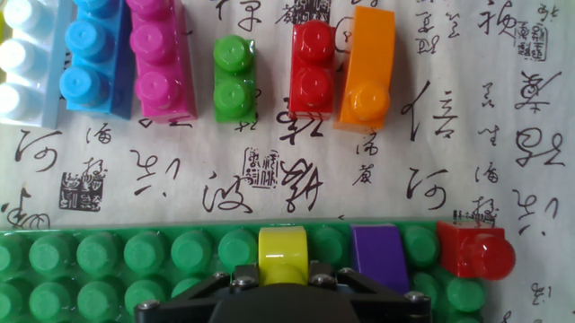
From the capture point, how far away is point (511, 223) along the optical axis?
321 mm

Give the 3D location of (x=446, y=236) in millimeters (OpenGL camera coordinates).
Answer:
(107, -54, -277)

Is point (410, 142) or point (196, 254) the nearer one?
point (196, 254)

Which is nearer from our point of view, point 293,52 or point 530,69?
point 293,52

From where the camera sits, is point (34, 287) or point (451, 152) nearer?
point (34, 287)

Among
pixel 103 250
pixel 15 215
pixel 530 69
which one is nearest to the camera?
pixel 103 250

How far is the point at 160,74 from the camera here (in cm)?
26.3

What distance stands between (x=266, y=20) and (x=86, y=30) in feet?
0.431

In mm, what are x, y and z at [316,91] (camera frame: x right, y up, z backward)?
(18, 43, -267)

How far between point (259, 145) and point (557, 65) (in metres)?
0.251

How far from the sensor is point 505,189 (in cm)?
32.3

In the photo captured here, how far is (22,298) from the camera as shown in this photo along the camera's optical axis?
0.269 m

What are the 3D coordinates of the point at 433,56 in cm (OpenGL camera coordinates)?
(11.6, 8.1, -32.8)

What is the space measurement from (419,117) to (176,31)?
0.641ft

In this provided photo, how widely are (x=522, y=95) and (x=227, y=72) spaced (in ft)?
0.773

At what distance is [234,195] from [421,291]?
0.151m

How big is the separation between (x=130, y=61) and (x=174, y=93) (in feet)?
0.192

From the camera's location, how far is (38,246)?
0.882 feet

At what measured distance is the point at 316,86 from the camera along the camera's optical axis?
0.267 meters

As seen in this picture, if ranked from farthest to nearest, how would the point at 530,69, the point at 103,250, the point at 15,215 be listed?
1. the point at 530,69
2. the point at 15,215
3. the point at 103,250

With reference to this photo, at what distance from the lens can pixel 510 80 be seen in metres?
0.330

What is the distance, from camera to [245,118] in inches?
11.92

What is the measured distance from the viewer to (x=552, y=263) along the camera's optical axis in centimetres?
32.0
